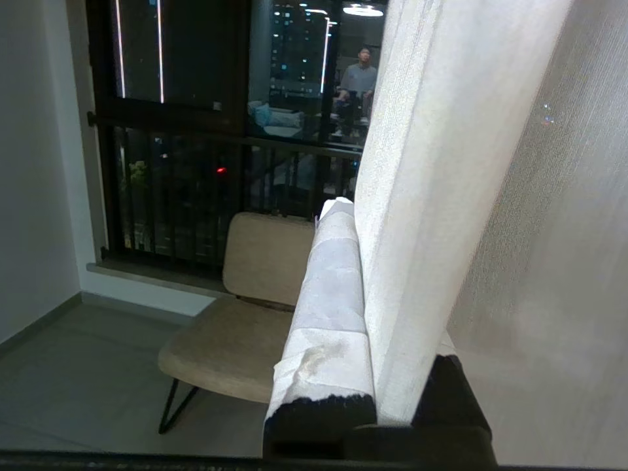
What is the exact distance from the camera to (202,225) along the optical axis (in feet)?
6.979

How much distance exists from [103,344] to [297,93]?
4.750 ft

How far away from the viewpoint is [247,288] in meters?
1.803

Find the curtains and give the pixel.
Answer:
(420, 195)

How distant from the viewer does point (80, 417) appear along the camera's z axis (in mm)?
1607

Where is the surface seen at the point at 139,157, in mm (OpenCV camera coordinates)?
(-848, -379, 2052)

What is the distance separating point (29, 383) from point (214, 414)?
782 millimetres

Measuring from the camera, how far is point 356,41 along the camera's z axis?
1.678 meters

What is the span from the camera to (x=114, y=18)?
1843 mm

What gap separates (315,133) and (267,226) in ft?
1.529

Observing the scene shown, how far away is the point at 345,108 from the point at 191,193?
851mm

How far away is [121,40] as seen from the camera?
6.119 feet

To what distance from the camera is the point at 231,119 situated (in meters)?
1.873

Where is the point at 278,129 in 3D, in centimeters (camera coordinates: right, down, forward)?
(-15.9, -47.0, 186.7)

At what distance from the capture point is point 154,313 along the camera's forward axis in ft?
7.138
